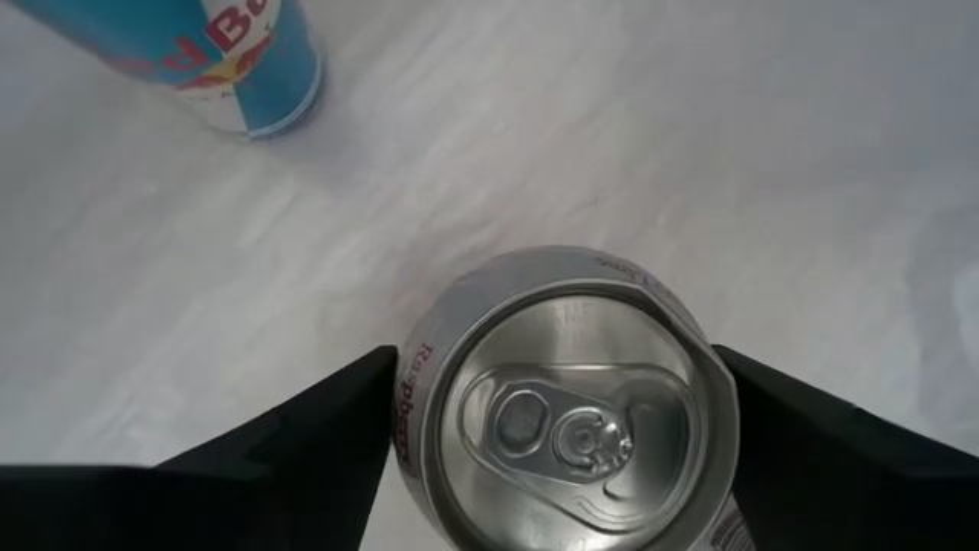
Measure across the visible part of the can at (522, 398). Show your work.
Real size ~ 6.1 cm
Edge pixels: (395, 398), (736, 398)
Apparent size = 736 - 395 = 341 px
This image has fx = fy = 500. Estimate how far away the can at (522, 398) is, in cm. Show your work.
Distance = focal length * real size / apparent size = 500 * 6.1 / 341 = 8.9 cm
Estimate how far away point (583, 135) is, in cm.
20.2
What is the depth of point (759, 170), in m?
0.213
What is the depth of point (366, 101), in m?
0.190
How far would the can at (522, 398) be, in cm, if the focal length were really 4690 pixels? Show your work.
Distance = focal length * real size / apparent size = 4690 * 6.1 / 341 = 83.9 cm
